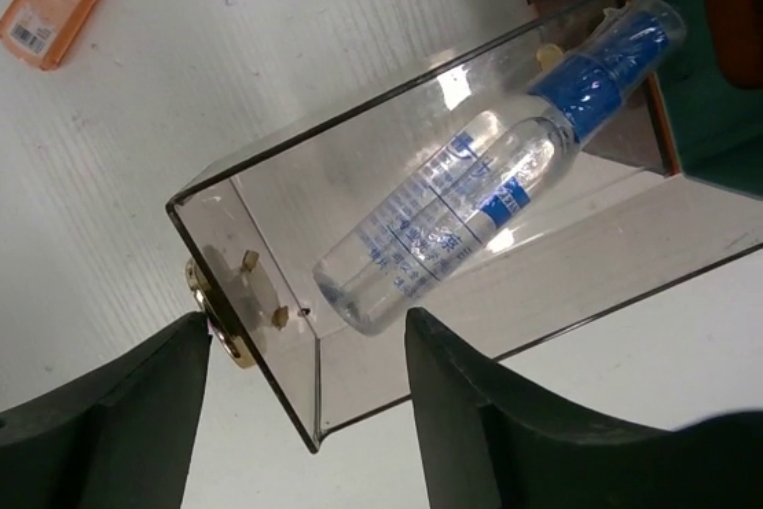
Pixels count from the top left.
The blue cap less wide than 0.9 cm?
nope
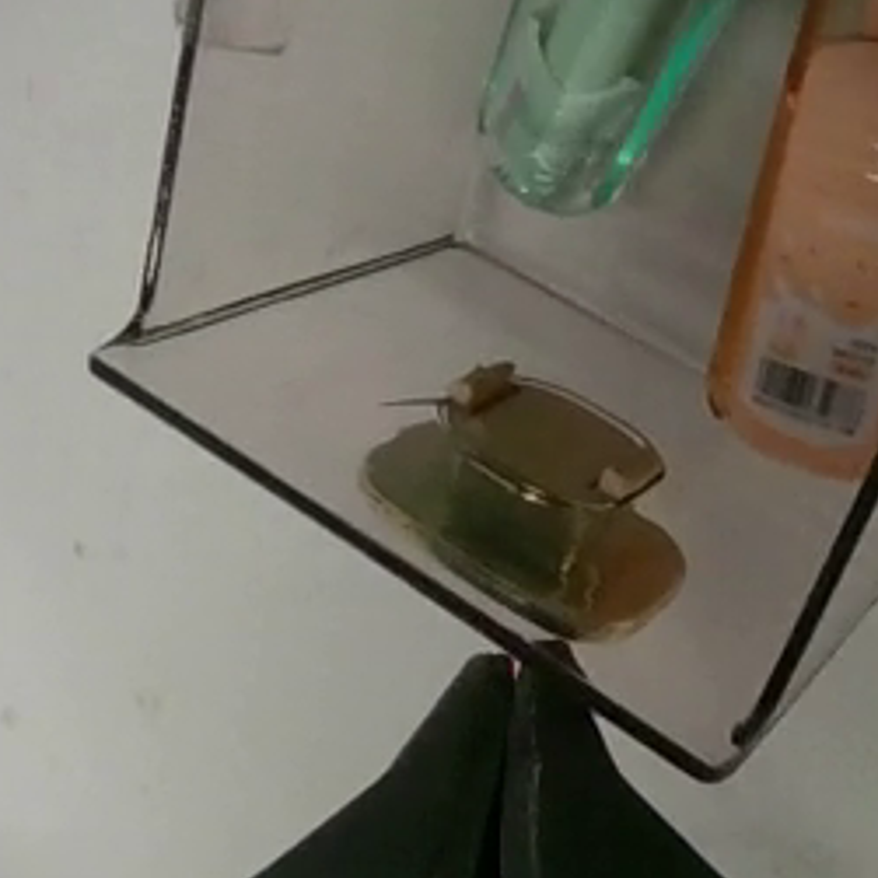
The gold handle less wide than 2.6 cm?
nope
